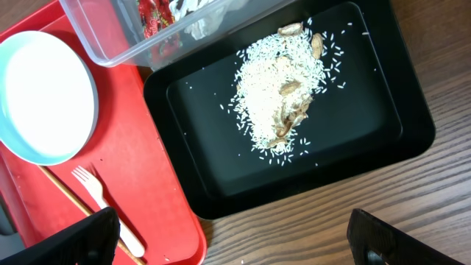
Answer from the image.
L/R of the red tray at pixel (123, 151) w.r.t. gripper ... left
the black tray at pixel (369, 129) horizontal side vs hand ... right
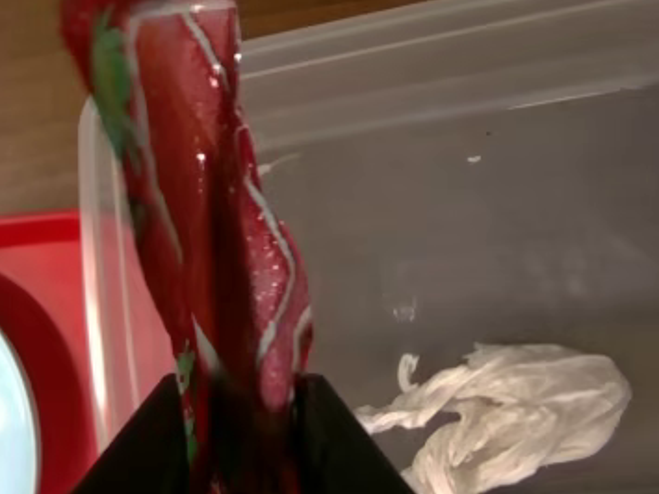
L/R of the red tray at pixel (8, 257) w.r.t. gripper ... left
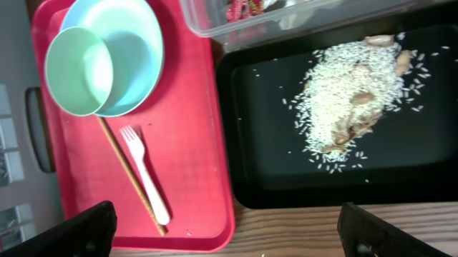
L/R of the red tray at pixel (177, 117) w.r.t. gripper ... left
